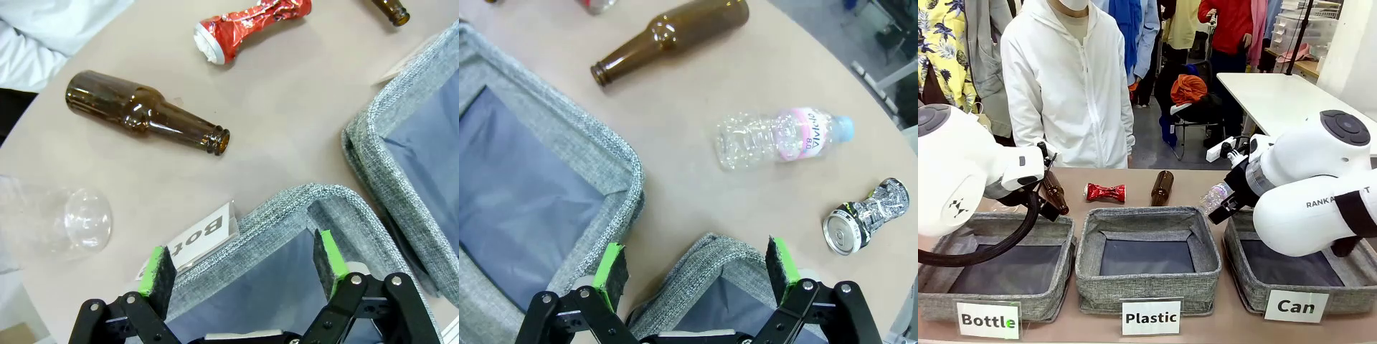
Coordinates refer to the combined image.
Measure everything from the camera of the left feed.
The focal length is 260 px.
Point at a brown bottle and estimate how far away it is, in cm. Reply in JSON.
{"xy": [144, 114], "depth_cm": 22.7}
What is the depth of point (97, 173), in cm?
27.8
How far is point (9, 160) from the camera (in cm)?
31.1
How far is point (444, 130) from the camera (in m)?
0.21
